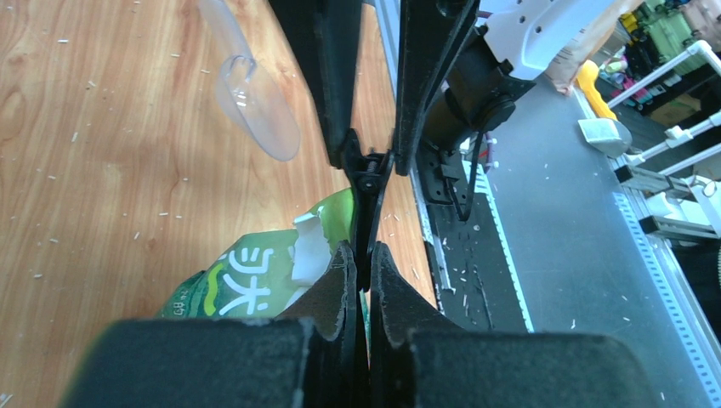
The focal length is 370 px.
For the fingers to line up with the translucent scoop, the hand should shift 11.7 cm to the left.
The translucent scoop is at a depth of 37.8 cm.
